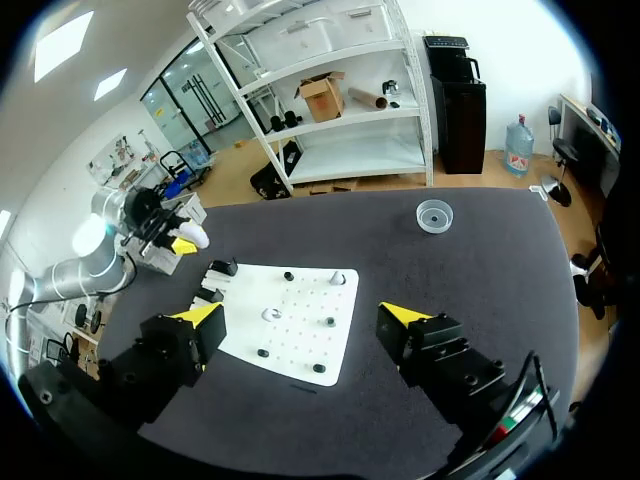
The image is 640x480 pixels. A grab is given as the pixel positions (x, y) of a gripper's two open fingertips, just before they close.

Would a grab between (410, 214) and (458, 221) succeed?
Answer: Yes

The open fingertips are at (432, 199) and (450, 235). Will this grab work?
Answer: Yes

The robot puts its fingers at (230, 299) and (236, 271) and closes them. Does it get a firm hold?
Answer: No

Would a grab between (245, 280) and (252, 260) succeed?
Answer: No

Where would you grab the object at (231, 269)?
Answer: [[216, 282], [238, 260]]

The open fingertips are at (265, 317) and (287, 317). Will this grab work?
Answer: Yes

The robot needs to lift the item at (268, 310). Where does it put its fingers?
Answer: [[275, 340], [277, 298]]

